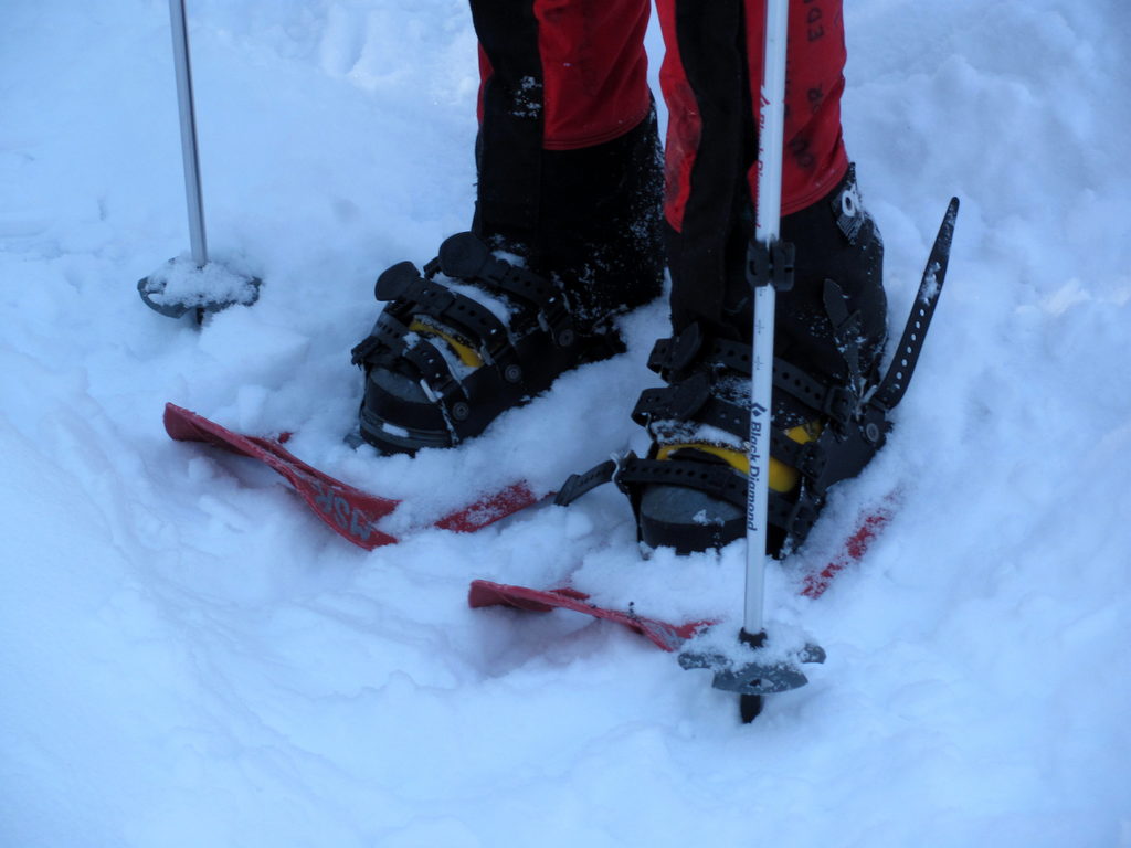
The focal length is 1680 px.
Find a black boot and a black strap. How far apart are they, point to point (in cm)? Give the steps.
Black boot: pixel (802, 394), depth: about 107.8 cm
Black strap: pixel (920, 316), depth: about 114.0 cm
Difference in the image plane: about 10.4 cm
Depth difference = 114.0 - 107.8 = 6.2 cm
Total distance = sqrt(difference in the image plane^2 + depth difference^2) = sqrt(10.4^2 + 6.2^2) = 12.1 cm
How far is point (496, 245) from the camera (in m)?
1.215
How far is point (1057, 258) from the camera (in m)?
1.213
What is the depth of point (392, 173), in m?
1.430
